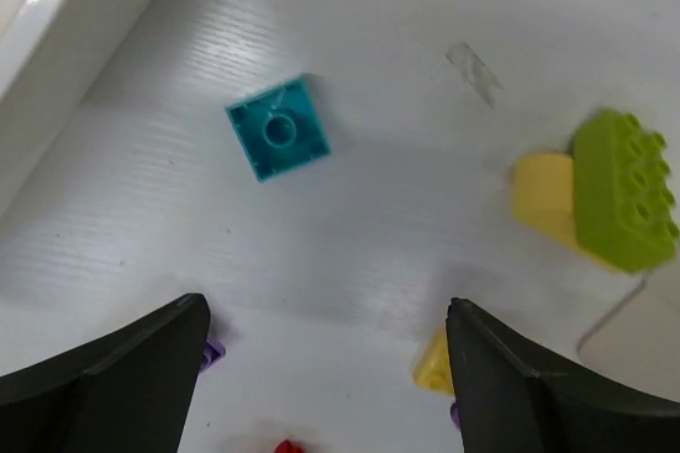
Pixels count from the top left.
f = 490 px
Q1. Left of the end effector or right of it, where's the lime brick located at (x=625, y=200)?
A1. The lime brick located at (x=625, y=200)? right.

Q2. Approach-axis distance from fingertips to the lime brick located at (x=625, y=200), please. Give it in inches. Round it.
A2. Something like 2 in.

